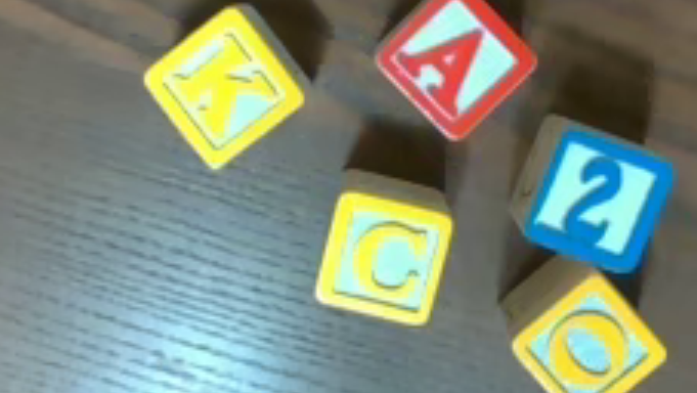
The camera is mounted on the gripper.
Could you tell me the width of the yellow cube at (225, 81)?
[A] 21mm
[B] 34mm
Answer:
[B] 34mm
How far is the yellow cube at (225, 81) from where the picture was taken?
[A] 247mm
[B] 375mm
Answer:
[A] 247mm
